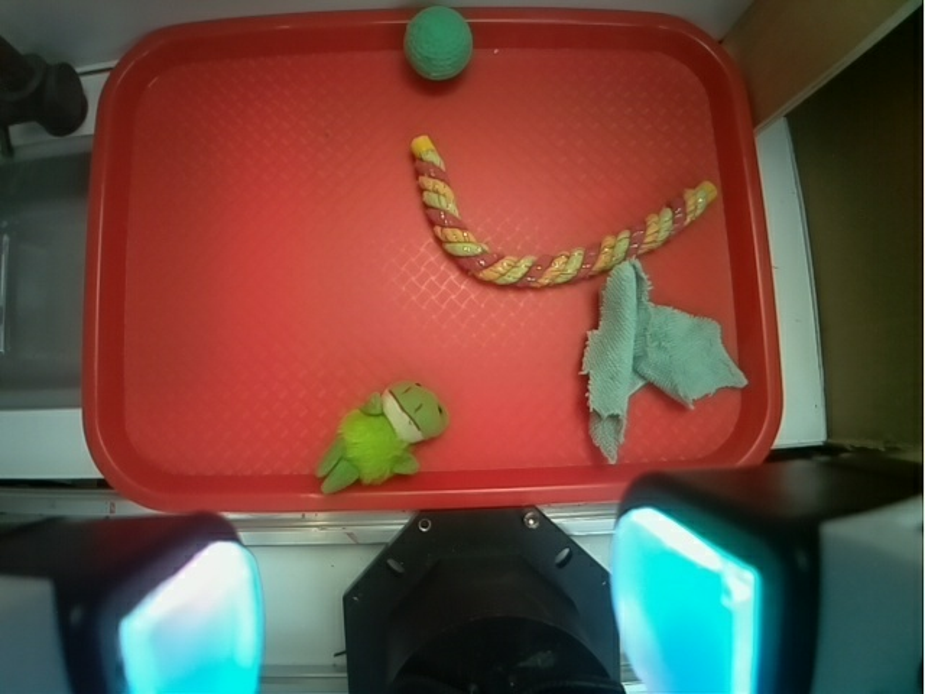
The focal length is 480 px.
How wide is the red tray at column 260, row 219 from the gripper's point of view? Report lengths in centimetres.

Best guess: 27.5 cm.

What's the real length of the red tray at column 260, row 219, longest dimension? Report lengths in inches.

It's about 17.4 in long.

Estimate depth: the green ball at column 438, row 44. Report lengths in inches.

Around 11.5 in.

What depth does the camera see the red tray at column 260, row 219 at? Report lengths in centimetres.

That's 31.0 cm.

